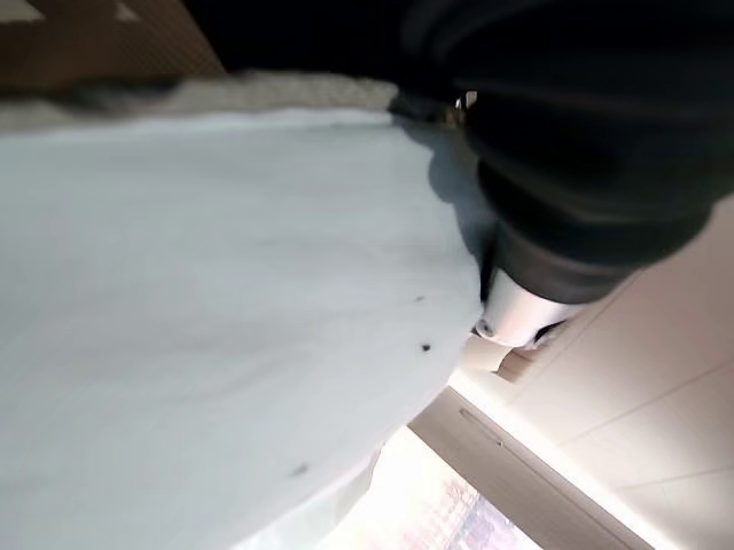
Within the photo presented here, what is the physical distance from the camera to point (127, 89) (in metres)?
0.061

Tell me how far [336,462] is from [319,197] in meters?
0.074

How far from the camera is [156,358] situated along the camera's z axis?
6.7 cm

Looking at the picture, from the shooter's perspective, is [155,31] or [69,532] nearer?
[69,532]

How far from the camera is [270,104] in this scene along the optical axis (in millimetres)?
74

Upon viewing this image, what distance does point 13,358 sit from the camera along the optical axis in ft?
0.198

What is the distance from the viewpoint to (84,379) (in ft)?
0.202

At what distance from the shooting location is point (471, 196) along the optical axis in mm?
98

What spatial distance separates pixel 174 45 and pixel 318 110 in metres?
0.057

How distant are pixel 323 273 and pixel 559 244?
5.4 centimetres

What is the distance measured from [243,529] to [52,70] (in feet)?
0.406

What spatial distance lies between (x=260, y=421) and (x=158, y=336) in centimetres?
2.9

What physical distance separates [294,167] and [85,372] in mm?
54

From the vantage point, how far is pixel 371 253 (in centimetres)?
10.0

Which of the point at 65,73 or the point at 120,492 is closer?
the point at 120,492

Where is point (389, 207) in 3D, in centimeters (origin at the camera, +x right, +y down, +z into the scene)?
(0.4, -2.3, 9.4)

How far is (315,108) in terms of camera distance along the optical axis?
0.079 metres

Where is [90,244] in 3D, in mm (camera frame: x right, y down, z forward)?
(-48, -9, 61)

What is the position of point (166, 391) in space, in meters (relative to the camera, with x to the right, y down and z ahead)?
(-0.040, 0.018, 0.069)

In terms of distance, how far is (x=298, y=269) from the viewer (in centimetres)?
8.1

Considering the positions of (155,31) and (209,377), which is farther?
(155,31)
